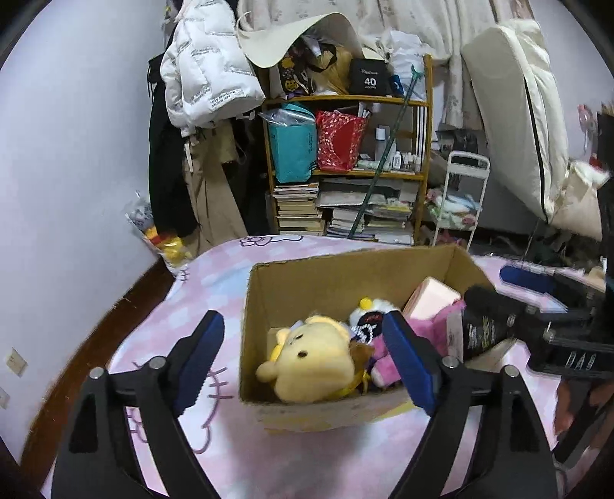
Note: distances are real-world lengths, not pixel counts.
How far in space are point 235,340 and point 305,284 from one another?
128 mm

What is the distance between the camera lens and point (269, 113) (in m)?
0.795

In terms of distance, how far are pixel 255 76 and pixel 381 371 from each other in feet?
2.705

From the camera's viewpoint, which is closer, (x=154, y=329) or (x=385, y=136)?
(x=154, y=329)

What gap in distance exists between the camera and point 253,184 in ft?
3.647

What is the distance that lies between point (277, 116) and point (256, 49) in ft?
0.957

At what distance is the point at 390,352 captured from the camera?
0.324 feet

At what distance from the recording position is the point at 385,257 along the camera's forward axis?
0.244m

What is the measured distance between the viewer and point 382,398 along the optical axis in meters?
0.125

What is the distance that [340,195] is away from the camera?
1041mm

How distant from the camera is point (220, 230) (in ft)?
3.445

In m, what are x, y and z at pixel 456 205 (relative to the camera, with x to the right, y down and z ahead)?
(0.617, -0.181, 0.802)

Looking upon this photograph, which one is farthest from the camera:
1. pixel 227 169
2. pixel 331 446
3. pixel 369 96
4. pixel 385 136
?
pixel 227 169

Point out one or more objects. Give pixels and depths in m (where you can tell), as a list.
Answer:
- black tissue pack (484, 326): 0.141 m
- yellow plush (311, 357): 0.145 m
- yellow beak (365, 303): 0.269 m
- upright mattress (518, 115)
- wooden shelf (349, 173): 0.944 m
- pale pink pack (430, 299): 0.232 m

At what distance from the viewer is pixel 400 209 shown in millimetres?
1009

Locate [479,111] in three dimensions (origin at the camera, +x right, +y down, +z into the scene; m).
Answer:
(0.838, -0.662, 0.749)

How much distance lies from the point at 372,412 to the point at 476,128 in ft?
4.126

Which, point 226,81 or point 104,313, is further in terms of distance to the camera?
point 104,313
